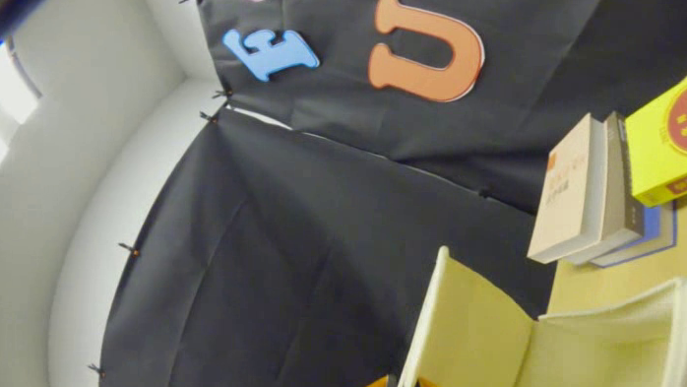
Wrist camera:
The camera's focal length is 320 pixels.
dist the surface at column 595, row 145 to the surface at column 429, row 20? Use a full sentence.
distance from the surface at column 595, row 145 to the surface at column 429, row 20 is roughly 0.506 metres
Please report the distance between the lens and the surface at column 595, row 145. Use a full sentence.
From the viewpoint of this photo, the surface at column 595, row 145 is 0.409 metres away.
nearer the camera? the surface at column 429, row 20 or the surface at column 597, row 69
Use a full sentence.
Between the surface at column 429, row 20 and the surface at column 597, row 69, the lens is nearest to the surface at column 597, row 69.
